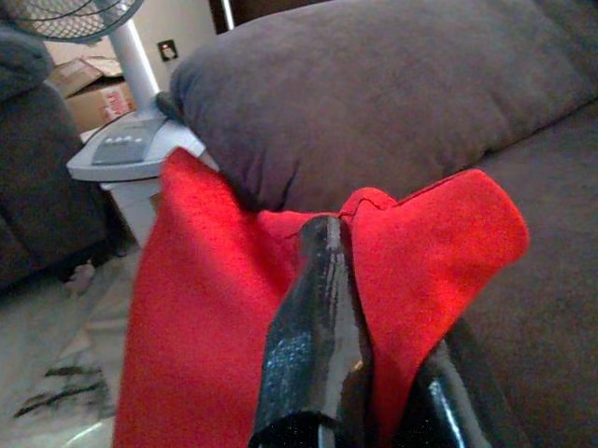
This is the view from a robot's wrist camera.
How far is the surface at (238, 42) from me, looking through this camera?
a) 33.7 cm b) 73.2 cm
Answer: a)
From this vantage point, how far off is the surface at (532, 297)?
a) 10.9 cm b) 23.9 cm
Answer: b)
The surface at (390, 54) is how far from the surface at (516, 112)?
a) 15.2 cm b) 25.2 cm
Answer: a)
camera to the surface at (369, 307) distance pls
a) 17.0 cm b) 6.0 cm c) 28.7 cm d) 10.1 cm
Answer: b)
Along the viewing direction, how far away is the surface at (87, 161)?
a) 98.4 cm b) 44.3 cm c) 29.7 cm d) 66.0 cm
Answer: d)
